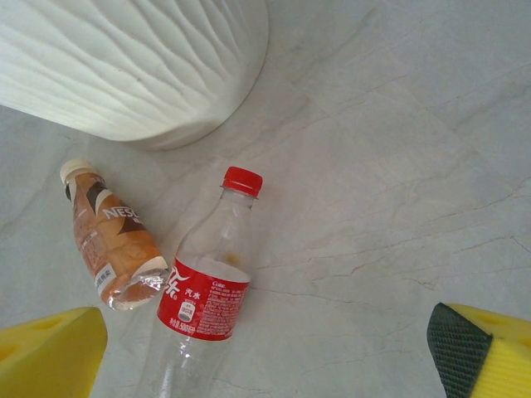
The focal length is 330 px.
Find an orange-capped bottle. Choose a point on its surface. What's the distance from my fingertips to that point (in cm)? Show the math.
Where the fingertips would meet: at (266, 323), depth: about 9.3 cm
Orange-capped bottle: at (128, 267), depth: about 24.8 cm
Ahead = object depth - fingertip depth = 24.8 - 9.3 = 15.5 cm
Right of the fingertips: about -10.3 cm
Down from the fingertips: about 1.6 cm
Total distance = sqrt(ahead^2 + right^2 + down^2) = sqrt(15.5^2 + (-10.3)^2 + 1.6^2) = 18.7 cm
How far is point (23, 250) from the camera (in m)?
0.371
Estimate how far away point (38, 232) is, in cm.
36.8
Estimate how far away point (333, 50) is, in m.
0.288
